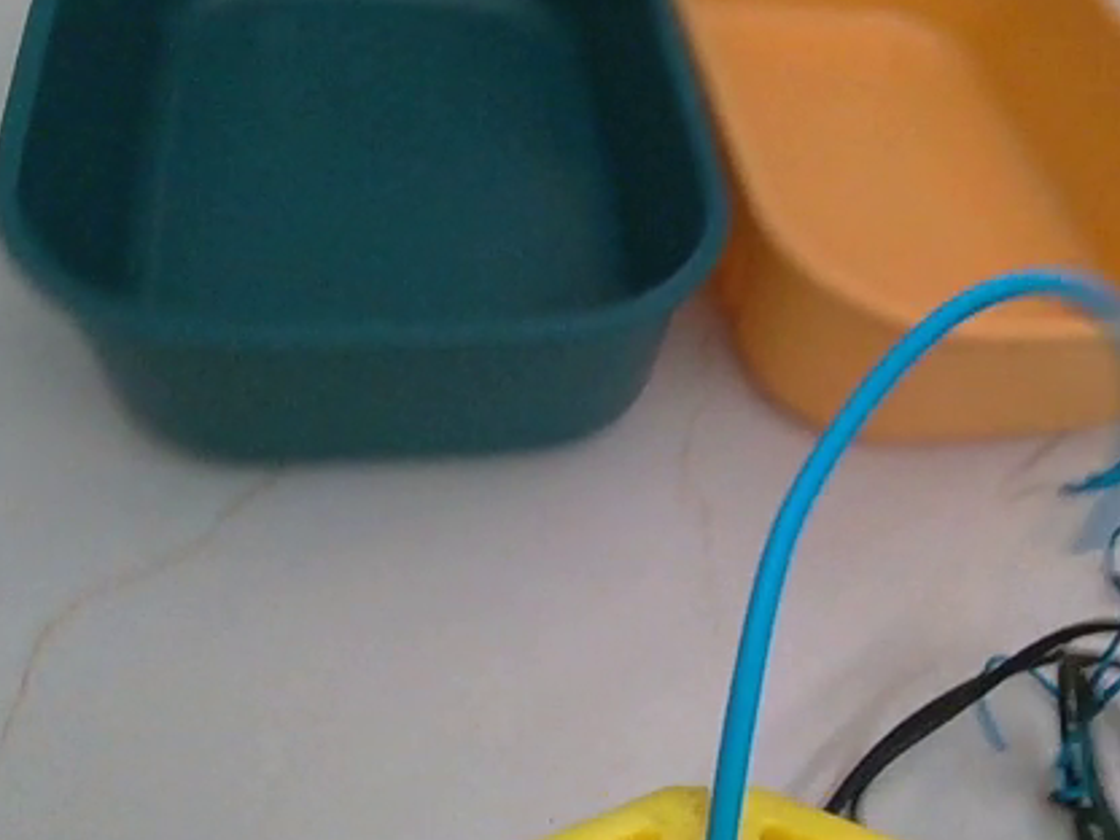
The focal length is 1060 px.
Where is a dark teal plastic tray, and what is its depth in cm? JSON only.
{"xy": [356, 162], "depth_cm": 33.7}
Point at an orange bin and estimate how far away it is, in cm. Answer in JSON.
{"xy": [949, 114], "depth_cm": 41.7}
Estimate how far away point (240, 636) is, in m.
0.241
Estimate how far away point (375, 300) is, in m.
0.305
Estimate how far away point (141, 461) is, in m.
0.262
